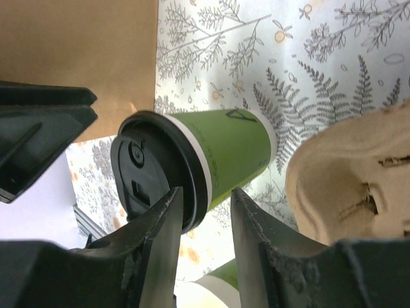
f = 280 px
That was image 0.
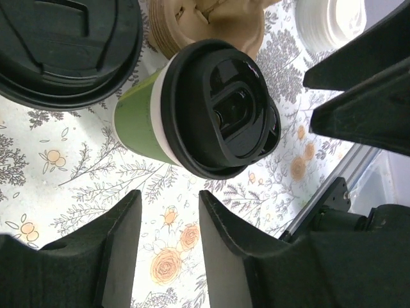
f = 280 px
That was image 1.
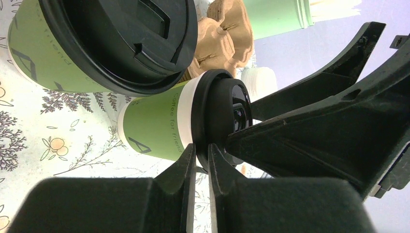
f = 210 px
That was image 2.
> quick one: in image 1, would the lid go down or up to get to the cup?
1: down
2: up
1
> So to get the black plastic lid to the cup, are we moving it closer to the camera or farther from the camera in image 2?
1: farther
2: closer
1
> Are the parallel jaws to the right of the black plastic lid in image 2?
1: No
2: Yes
2
